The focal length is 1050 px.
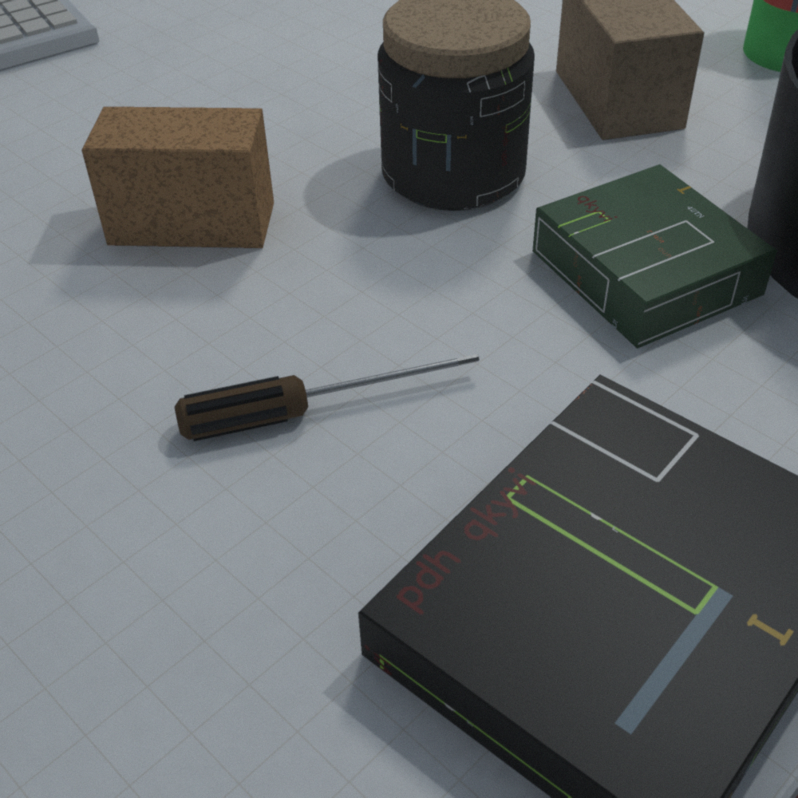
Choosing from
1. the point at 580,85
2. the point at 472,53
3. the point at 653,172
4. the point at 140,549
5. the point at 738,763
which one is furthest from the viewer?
the point at 580,85

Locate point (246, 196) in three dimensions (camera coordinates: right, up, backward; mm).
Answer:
(-77, 103, -532)

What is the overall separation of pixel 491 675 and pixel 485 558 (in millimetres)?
47

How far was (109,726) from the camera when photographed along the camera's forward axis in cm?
36.4

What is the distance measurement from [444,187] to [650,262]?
0.411 feet

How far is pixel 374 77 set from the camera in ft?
2.245

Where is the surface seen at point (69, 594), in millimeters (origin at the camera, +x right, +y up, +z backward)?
(-127, -75, -403)

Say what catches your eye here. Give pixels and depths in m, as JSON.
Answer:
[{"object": "box", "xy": [180, 176], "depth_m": 0.526}]

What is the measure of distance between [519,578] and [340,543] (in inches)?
3.24

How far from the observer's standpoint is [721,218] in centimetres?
51.8

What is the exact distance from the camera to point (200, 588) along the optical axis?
40.3cm

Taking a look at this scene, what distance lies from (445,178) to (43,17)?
0.353m

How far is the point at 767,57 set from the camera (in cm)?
67.8

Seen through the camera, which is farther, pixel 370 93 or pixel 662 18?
pixel 370 93

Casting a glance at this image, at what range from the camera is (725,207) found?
574 millimetres

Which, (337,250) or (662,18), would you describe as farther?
(662,18)

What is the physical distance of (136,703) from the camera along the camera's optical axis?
37.0 cm

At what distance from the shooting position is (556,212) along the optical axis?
0.525m
